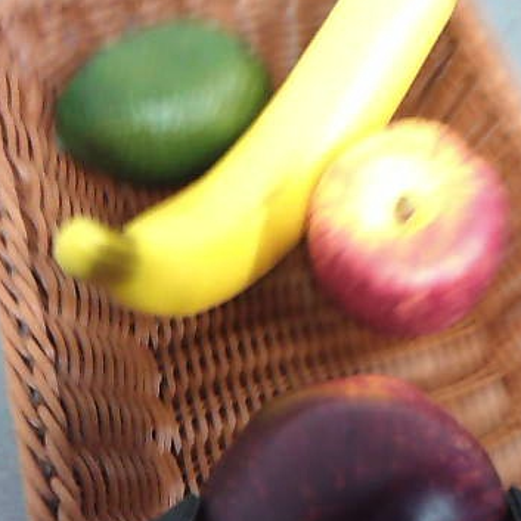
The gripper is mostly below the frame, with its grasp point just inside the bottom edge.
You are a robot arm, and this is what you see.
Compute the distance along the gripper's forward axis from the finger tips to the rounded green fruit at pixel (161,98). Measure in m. about 0.15 m
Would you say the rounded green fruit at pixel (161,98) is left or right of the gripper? left
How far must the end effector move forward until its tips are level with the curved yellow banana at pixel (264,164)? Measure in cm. about 14 cm
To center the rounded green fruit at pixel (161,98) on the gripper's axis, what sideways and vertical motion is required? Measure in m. left by 0.07 m; up by 0.07 m
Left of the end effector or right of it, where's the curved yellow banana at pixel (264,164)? left
